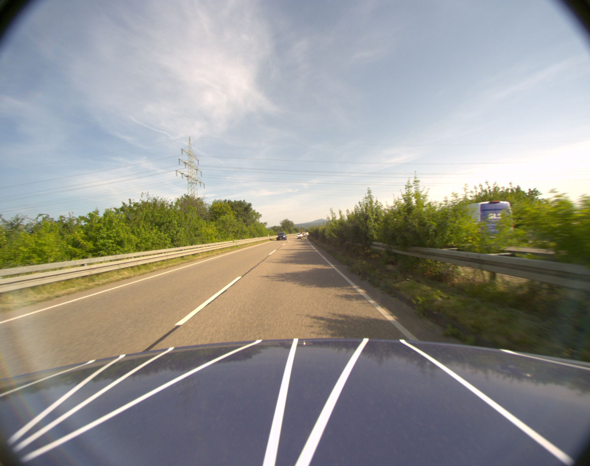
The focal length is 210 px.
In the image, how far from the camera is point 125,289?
22.7 feet

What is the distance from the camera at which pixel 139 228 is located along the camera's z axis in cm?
1647

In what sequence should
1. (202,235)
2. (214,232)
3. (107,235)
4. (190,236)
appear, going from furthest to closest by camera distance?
(214,232)
(202,235)
(190,236)
(107,235)

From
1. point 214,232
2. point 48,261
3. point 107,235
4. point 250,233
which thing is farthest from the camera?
point 250,233

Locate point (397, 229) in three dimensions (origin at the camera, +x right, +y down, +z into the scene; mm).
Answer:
(2872, -153, 5861)

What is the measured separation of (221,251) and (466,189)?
1738 centimetres

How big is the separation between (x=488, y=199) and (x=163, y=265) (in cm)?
2529

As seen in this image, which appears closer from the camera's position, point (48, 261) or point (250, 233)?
point (48, 261)

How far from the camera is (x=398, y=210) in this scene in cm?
581

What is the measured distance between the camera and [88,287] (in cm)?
682

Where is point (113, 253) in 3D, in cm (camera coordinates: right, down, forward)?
(-1093, 111, 1241)

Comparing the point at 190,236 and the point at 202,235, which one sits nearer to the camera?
the point at 190,236

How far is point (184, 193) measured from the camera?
59.7 m

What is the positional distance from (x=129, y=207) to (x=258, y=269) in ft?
102

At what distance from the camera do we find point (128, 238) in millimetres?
12692

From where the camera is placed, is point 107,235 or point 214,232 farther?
point 214,232

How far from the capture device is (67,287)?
248 inches

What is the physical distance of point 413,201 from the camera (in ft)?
21.1

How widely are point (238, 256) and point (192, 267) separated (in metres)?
4.84

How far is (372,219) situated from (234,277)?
6571 mm

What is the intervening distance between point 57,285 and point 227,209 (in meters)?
52.0

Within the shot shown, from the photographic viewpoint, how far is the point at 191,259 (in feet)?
43.6

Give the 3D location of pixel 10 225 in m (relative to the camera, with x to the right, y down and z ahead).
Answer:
(-22.93, -0.81, 16.62)
